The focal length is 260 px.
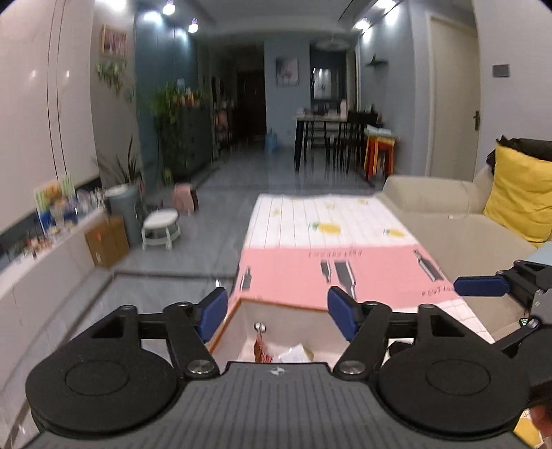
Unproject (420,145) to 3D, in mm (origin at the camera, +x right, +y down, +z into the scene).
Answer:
(1517, -929, 2313)

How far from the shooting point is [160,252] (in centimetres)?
154.5

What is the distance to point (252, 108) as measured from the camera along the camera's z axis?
5262 mm

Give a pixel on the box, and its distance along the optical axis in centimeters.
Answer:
(276,332), 42.9 centimeters

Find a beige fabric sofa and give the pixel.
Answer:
[435,221]

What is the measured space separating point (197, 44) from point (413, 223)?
4.57m

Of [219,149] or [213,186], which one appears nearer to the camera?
[213,186]

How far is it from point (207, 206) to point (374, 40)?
337.9cm

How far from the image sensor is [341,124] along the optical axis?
3.56 metres

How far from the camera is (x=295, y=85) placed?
180.51 inches

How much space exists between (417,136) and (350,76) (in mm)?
3013

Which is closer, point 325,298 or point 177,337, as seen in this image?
point 177,337

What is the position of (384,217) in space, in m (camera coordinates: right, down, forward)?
(0.434, -0.064, 0.978)

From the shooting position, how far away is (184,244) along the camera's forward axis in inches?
64.44

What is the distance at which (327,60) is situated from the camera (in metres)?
4.37

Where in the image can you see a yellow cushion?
(518, 193)

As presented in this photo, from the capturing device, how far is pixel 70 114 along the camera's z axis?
4.075 feet

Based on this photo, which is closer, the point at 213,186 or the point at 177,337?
the point at 177,337

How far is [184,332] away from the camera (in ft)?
0.25

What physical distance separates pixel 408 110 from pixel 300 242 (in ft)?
8.09
